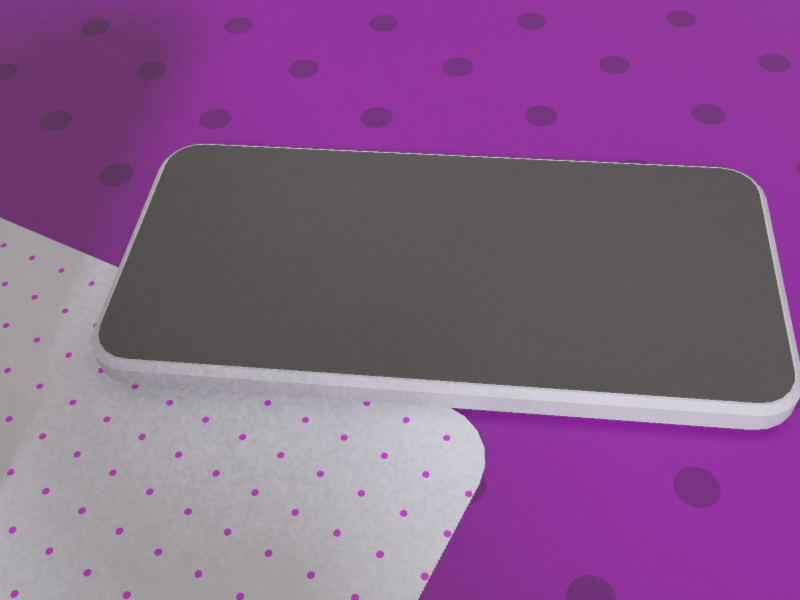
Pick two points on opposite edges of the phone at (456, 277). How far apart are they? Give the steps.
True span ≈ 14.6 cm
Opposite edges: (125, 253), (787, 302)
Span in pixels = √((787 - 125)² + (302 - 253)²) = 664 px
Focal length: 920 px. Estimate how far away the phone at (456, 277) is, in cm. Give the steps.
Depth = focal length × true span / span in pixels = 920 × 14.6 / 664 = 20.2 cm
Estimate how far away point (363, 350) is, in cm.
19.0
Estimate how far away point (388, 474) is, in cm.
18.1
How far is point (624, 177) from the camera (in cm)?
22.0
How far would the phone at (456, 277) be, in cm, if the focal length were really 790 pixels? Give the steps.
Depth = focal length × true span / span in pixels = 790 × 14.6 / 664 = 17.4 cm
